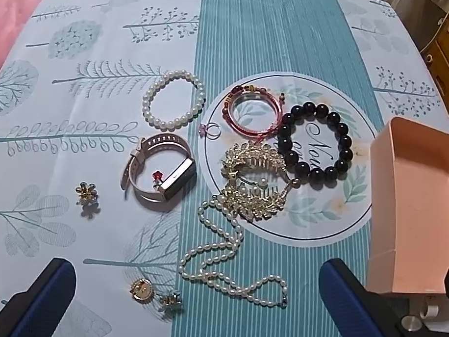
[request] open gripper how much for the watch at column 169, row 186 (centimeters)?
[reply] 6.1
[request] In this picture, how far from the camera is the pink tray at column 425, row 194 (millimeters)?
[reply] 274
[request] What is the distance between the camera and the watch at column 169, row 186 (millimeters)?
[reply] 264
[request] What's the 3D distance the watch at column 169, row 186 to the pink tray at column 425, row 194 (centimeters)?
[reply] 28.6
